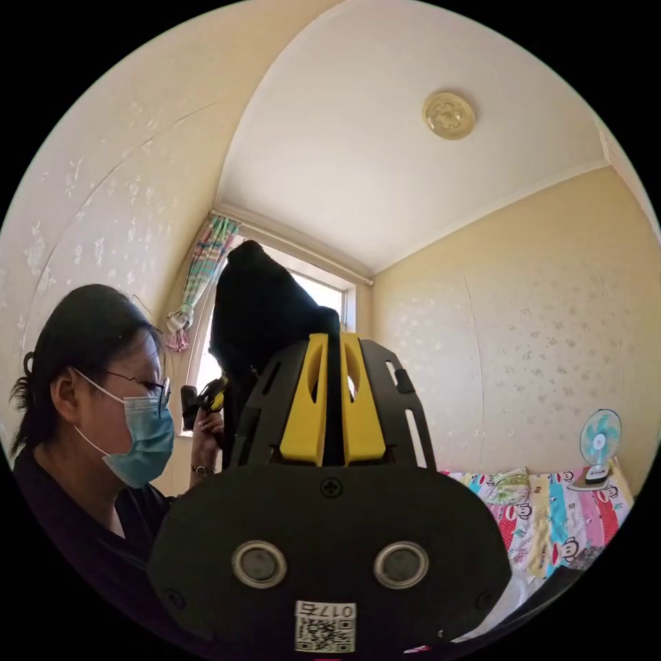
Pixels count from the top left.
**Question:** Guess how far the spot at pixel column 214, row 223 is from the lens. Answer in metres.
**Answer:** 2.08

**Question:** Is the curtain at pixel column 202, row 276 less than 0.8m away from where the picture was taken? Reply YES or NO.
**Answer:** NO.

**Question:** how much farther is the spot at pixel column 360, row 285 compared to the spot at pixel column 439, row 186
Answer in metres.
**Answer:** 1.72

**Question:** Find the distance between the spot at pixel column 226, row 228 and the camera. Answer in metres.
**Answer:** 2.15

**Question:** Is the spot at pixel column 361, row 188 less than 0.8m from the camera? Reply YES or NO.
**Answer:** NO.

**Question:** Where along the depth axis is the spot at pixel column 489, row 273, counting from the camera (metres)?
**Answer:** 1.87

**Question:** Tell me how far into the scene the spot at pixel column 446, row 448 sits, measured from the camera. Answer in metres.
**Answer:** 1.85

**Question:** Please estimate how far the spot at pixel column 446, row 448 lies from the curtain at pixel column 202, row 276. Answer in metres.
**Answer:** 3.54

